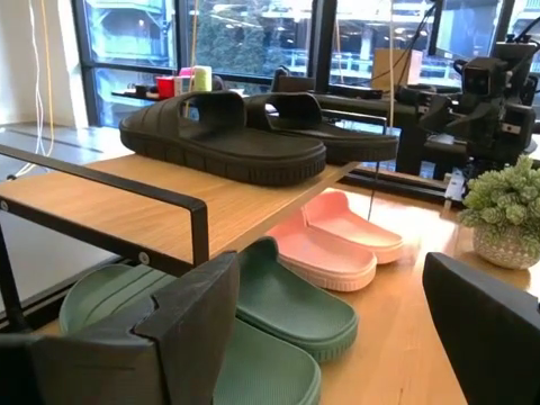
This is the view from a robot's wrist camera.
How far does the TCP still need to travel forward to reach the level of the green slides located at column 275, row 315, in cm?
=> 19.2 centimetres from the fingertips.
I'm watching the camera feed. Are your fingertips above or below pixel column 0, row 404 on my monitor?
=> The fingertips appear above pixel column 0, row 404 in the frame.
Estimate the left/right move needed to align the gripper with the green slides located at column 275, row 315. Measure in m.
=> It comes to 0.036 metres to the left.
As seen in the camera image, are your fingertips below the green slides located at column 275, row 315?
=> No.
